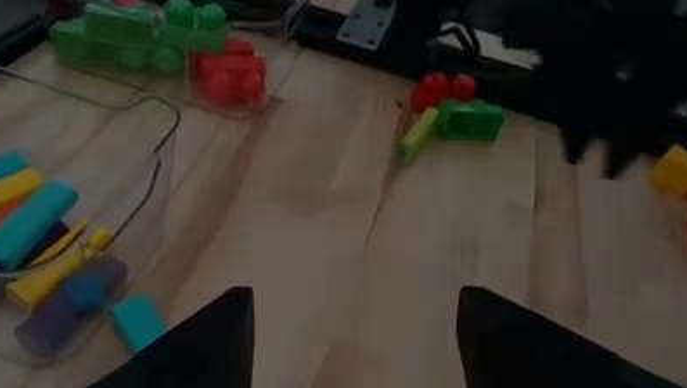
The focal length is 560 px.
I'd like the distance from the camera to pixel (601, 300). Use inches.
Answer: 18.2 in
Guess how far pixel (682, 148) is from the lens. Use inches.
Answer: 25.0 in
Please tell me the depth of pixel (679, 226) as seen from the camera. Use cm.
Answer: 56.1 cm
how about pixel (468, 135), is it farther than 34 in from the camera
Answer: nope
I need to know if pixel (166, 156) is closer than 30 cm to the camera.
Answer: nope
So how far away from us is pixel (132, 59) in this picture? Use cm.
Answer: 55.0 cm
